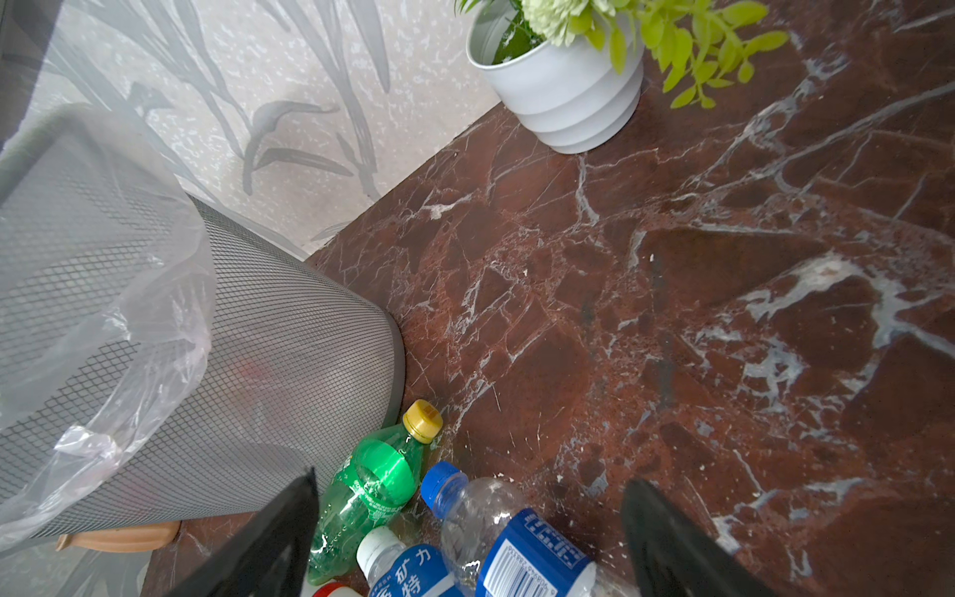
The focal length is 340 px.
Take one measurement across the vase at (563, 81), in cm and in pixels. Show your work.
True size ≈ 13.7 cm
Edges: (475, 66), (639, 94)
Size in pixels = √((639 − 475)² + (94 − 66)²) = 166 px
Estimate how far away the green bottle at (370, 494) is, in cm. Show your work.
True size ≈ 5.5 cm
Edges: (338, 472), (396, 512)
Size in pixels = √((396 − 338)² + (512 − 472)²) = 70 px
Distance = focal length × true size ÷ size in pixels = 340 × 5.5 ÷ 70 = 26.7 cm
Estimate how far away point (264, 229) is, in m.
0.59
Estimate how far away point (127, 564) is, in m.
0.60
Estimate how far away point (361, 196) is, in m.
0.55
